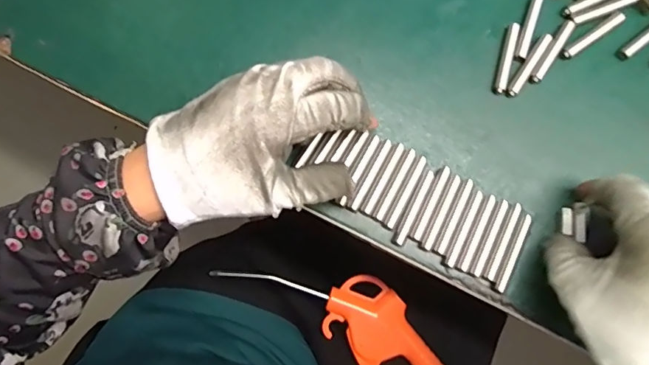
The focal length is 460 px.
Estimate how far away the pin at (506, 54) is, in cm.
29.9
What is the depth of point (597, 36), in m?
0.298
